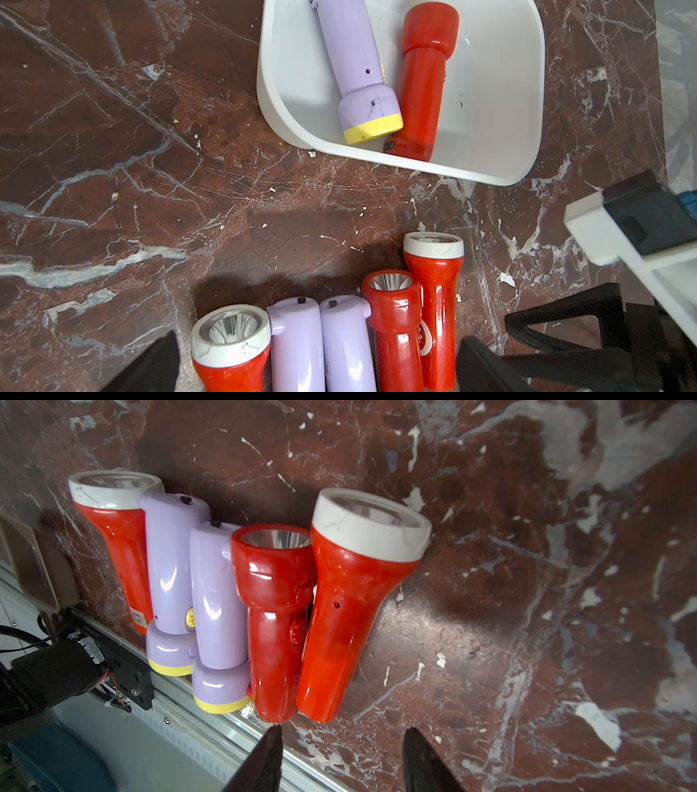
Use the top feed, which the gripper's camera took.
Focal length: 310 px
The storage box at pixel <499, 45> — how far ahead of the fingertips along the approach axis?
approximately 255 mm

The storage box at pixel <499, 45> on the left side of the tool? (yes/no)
no

